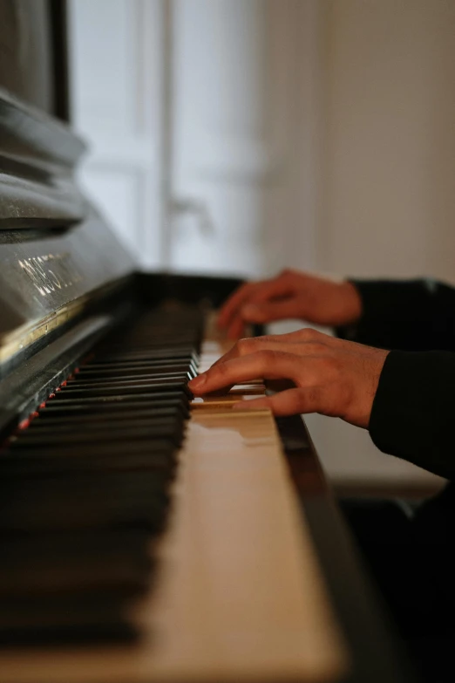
1. The piano key at <98, 435> length?
9.3 cm
